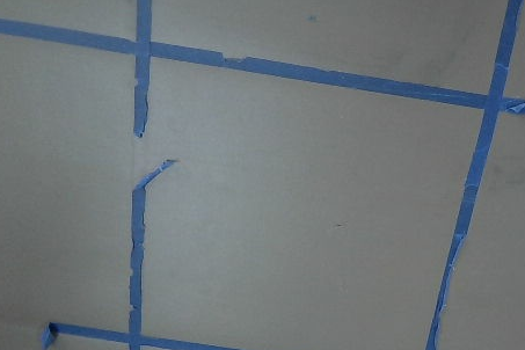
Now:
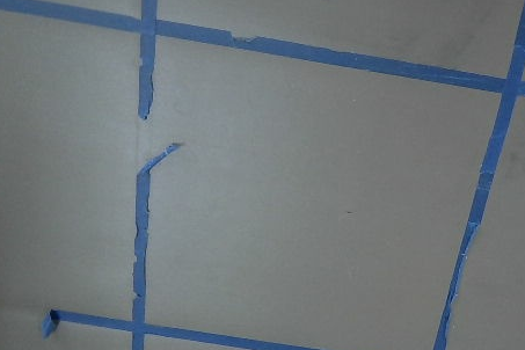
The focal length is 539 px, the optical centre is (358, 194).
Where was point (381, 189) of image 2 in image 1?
[369, 202]
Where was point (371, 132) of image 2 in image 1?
[358, 148]
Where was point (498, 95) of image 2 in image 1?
[481, 111]
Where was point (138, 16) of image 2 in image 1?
[133, 39]
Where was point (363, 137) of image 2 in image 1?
[351, 152]
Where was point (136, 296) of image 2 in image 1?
[132, 308]
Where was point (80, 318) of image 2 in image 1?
[78, 330]
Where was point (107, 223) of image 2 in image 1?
[104, 237]
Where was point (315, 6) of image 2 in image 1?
[303, 27]
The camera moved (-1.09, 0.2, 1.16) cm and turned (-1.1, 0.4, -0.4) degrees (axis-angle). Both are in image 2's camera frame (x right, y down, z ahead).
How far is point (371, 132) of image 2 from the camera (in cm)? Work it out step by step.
Match in image 1: (358, 148)
Lens distortion: small
Without the rotation = (358, 148) rotated by (1.1, -0.4, 0.4) degrees = (355, 138)
Shift in x = 355 − 371 = -16 px
Pixels from centre = 355 − 358 = -3 px
Depth = (focal length × move right − pixels from centre × move ahead) ÷ shift = (539 × (-1.09) − (-3) × 1.16) ÷ (-16) = (-587.51 − (-3.48)) ÷ (-16) = -584.03 ÷ (-16) = 36.5 cm
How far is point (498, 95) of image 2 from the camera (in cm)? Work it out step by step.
Match in image 1: (481, 111)
Lens distortion: small
Without the rotation = (481, 111) rotated by (1.1, -0.4, 0.4) degrees = (478, 101)
Shift in x = 478 − 498 = -20 px
Pixels from centre = 478 − 358 = 120 px
Depth = (focal length × move right − pixels from centre × move ahead) ÷ shift = (539 × (-1.09) − 120 × 1.16) ÷ (-20) = (-587.51 − 139.2) ÷ (-20) = -726.71 ÷ (-20) = 36.3 cm
